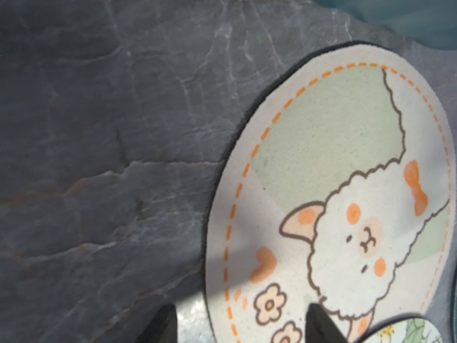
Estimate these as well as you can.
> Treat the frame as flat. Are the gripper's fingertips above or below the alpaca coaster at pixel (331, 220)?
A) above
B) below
B
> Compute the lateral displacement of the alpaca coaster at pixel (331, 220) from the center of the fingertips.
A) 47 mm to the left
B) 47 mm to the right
B
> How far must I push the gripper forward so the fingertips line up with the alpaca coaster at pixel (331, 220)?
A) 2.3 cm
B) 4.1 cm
B
